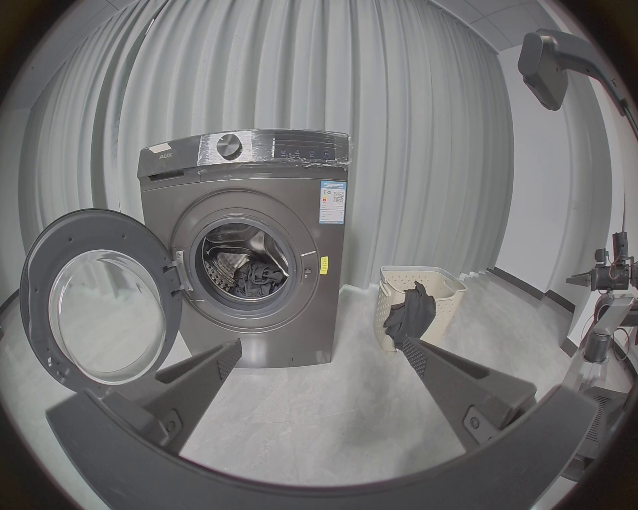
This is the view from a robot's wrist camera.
Q1. Let me know the depth of pixel (301, 236).
A1. 46.7 cm

Q2. Which is farther from the spot the photo was taken from, pixel (405, 255) or pixel (282, 186)?
A2. Pixel (405, 255)

Q3. What's the distance from my viewpoint to pixel (281, 350)?
A3. 59.5 cm

Q4. Range to pixel (242, 257)?
A4. 76.2 cm

Q5. If I'm looking through this camera, how far away is pixel (395, 229)?
A5. 114.2 cm

